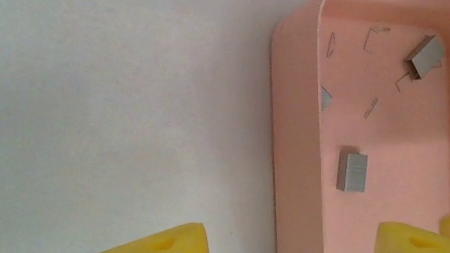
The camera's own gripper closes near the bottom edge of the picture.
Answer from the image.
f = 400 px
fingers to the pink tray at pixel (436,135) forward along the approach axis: 122 mm
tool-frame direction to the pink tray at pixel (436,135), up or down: down
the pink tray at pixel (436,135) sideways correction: 82 mm right
